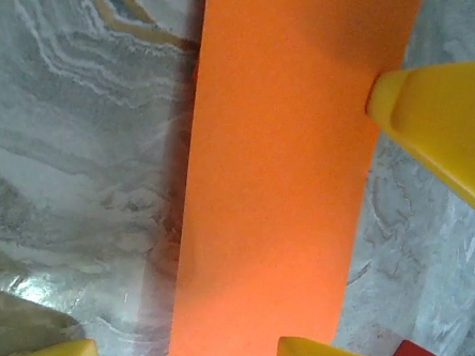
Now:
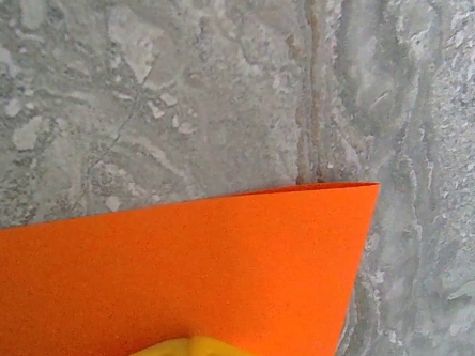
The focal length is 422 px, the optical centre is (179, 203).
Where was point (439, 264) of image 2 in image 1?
out of view
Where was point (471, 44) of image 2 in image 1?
out of view
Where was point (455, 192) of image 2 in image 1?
out of view
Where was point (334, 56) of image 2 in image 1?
out of view
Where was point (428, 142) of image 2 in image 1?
out of view
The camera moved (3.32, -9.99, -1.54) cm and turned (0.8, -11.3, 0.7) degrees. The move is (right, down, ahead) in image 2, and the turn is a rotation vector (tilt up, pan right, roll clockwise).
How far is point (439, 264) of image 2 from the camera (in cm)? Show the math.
Same point in image 1: out of view, so can't triangulate
Depth by eye ≈ 14.6 cm
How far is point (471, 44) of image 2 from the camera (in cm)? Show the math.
Same point in image 1: out of view, so can't triangulate
Depth by eye ≈ 11.2 cm
